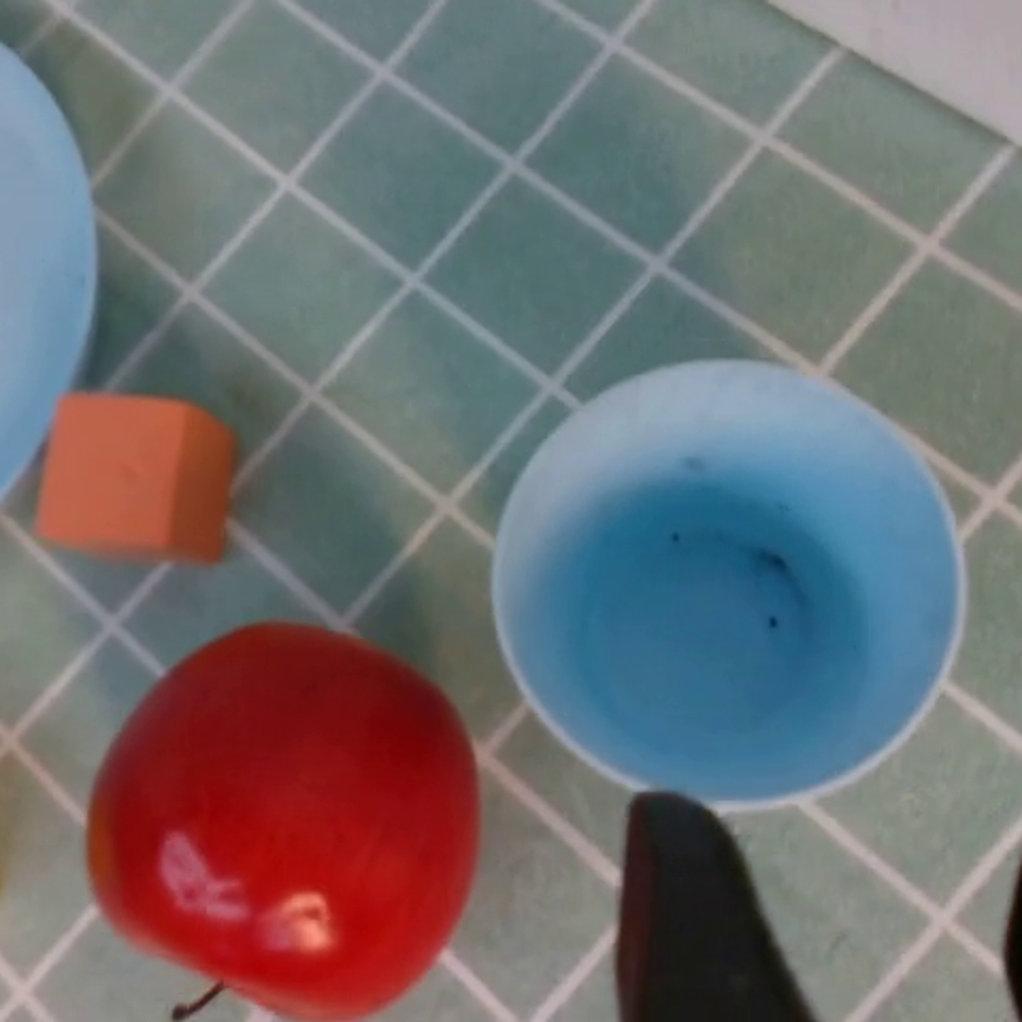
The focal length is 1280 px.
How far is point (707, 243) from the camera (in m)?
0.349
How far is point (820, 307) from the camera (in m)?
0.338
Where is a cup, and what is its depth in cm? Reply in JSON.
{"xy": [731, 575], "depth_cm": 31.3}
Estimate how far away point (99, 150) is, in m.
0.396
